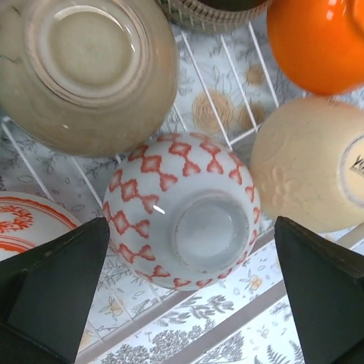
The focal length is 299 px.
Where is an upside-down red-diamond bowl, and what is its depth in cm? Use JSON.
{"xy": [179, 213], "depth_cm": 16.5}
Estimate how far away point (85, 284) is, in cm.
11.9
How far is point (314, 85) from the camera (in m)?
0.222
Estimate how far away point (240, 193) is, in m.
0.186
